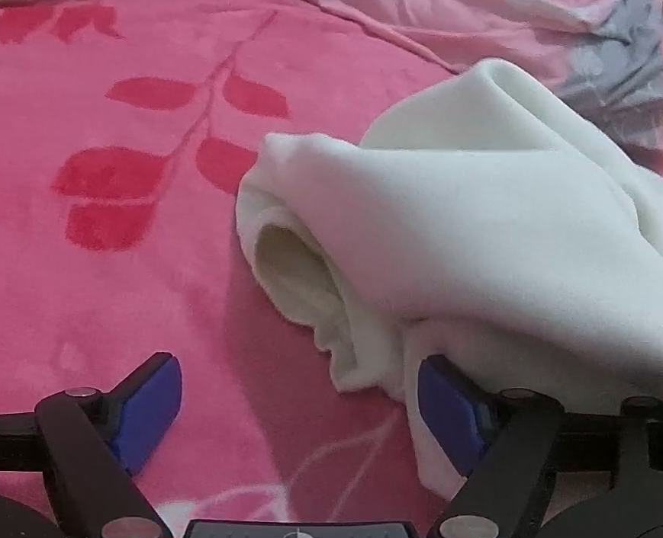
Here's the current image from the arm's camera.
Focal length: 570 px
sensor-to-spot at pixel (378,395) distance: 188 mm
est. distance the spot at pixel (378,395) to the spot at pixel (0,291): 130 mm
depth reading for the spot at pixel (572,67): 487 mm
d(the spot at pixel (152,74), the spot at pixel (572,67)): 389 mm
